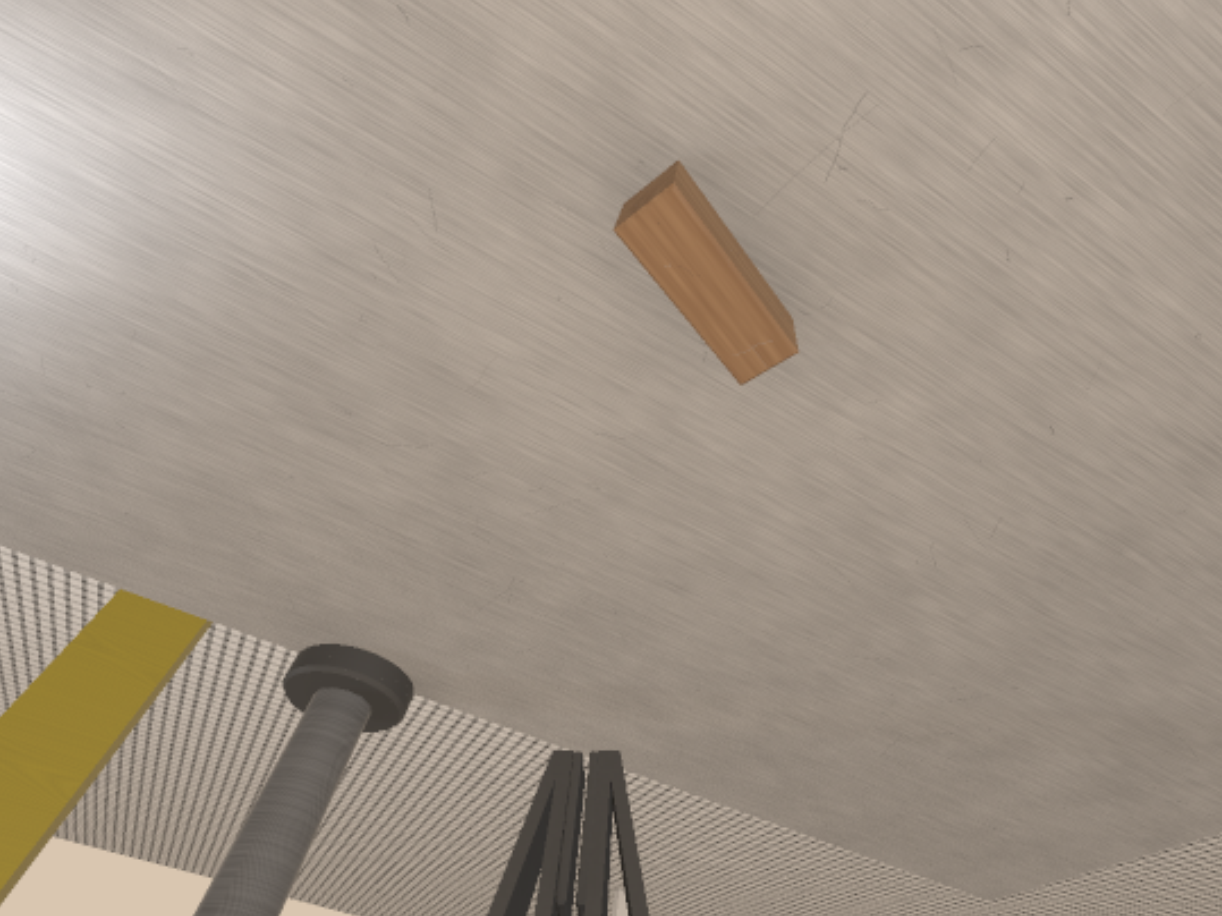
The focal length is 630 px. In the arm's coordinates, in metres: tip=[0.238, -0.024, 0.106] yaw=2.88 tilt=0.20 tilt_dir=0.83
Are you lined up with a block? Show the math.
Block: pixel (706, 275)
Where the gripper would land: (671, 263)
Error right in the picture ≈ 0.012 m
Error up in the picture ≈ -0.004 m
Picture right, in the arm's axes = (cos(yaw), sin(yaw)) = (cos(2.88), sin(2.88)) = (-0.966, 0.259)
Picture up, in the arm's axes = (-sin(yaw), cos(yaw)) = (-0.259, -0.966)
Move = error right × picture right + error up × picture up = 0.012 × (-0.966, 0.259) + (-0.004) × (-0.259, -0.966) = (-0.011, 0.007) m
New position = tip + move = (0.238, -0.024) + (-0.011, 0.007) = (0.227, -0.017) m
Length of the move = √((-0.011)² + 0.007²) = 0.013 m
Lined up (within 0.02 m)? 0.013 < 0.02, so yes
